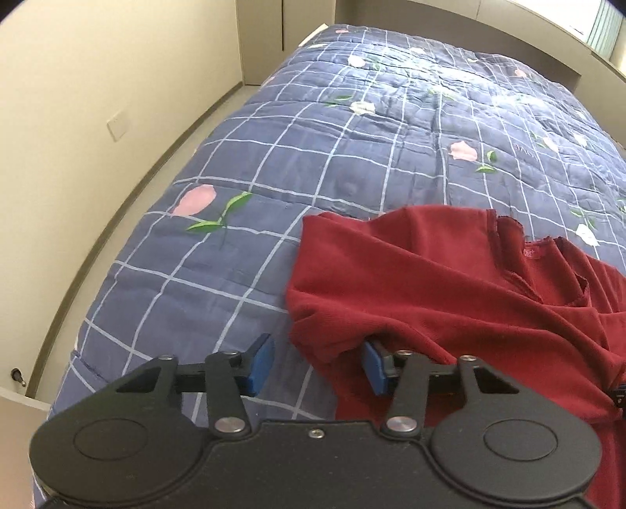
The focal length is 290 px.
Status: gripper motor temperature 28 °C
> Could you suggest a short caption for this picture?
Gripper reaching for red cloth
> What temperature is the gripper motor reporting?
The gripper motor is reporting 28 °C.
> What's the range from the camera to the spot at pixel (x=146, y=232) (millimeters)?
about 261 millimetres
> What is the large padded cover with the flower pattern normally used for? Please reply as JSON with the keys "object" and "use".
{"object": "quilt", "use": "keeping warm in bed"}
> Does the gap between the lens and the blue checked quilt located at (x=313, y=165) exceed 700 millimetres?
no
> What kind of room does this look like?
It looks like a bedroom, with a bed next to a pale wall.
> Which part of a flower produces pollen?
The anther, part of the stamen
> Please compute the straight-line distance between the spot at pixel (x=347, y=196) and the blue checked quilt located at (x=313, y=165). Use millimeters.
about 59 millimetres
